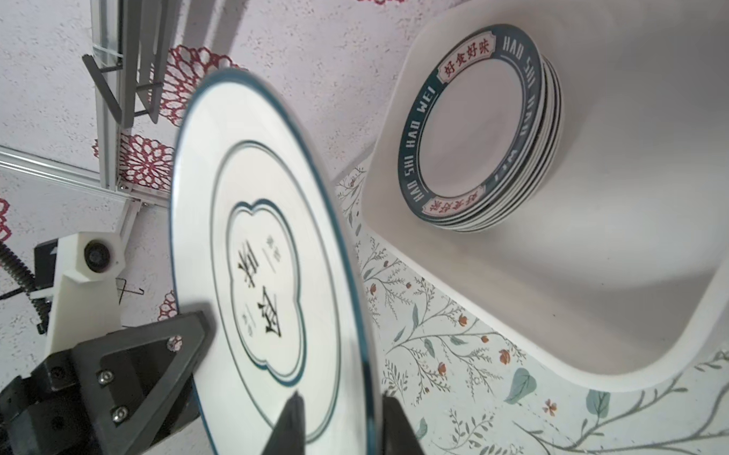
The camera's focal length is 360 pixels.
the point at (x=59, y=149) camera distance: 70.7cm
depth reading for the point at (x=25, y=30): 46.3cm
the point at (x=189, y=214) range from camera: 19.0cm
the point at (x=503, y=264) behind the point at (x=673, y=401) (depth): 11.7cm
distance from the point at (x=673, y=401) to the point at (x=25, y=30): 78.0cm
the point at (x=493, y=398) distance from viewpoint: 32.8cm
